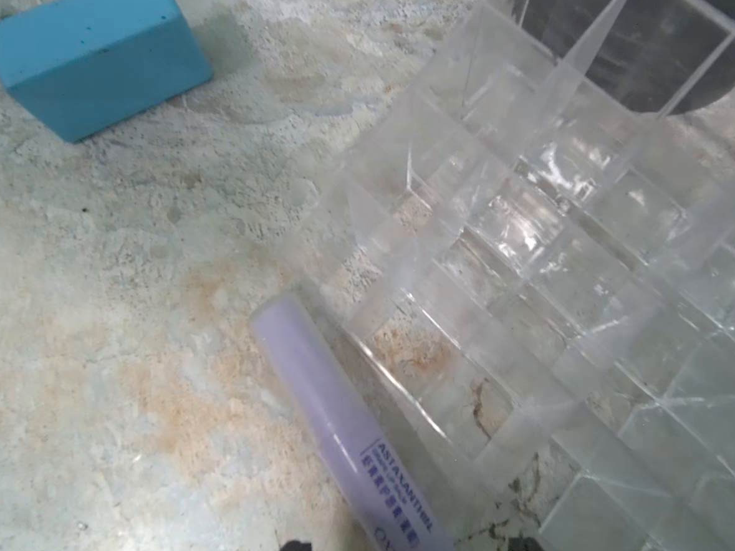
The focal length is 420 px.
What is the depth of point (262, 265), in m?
0.131
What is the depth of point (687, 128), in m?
0.147
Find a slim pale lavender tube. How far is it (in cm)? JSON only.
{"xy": [387, 503], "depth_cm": 11.5}
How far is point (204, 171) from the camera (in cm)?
13.8
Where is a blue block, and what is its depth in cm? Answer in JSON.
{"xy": [100, 53], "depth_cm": 12.4}
